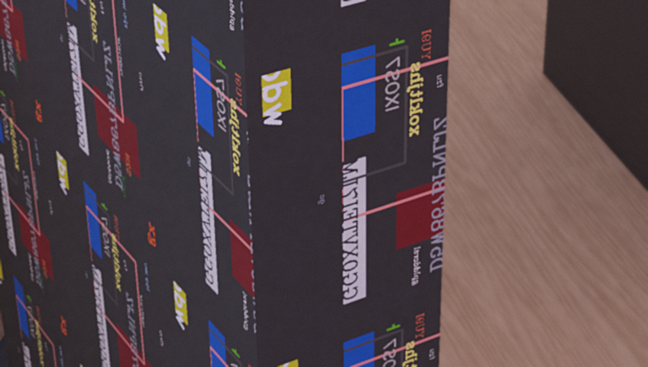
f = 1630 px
Can you measure the surface at column 575, row 21 to the surface at column 40, row 180, in mm? 2287
Along the optical axis, what's the offset from the surface at column 175, row 186 to the surface at column 40, row 180, in mm? 101
Pick the nearer of the surface at column 575, row 21 and the surface at column 124, row 128. surface at column 124, row 128
So which is further, the surface at column 627, row 310 or the surface at column 185, row 2? surface at column 627, row 310
In this photo, does the surface at column 445, row 354 lie less than 4100 mm from the point the shot was taken from? yep
Now find how far the surface at column 185, row 2 is from the surface at column 445, row 354. Report lengths in mm. 1868
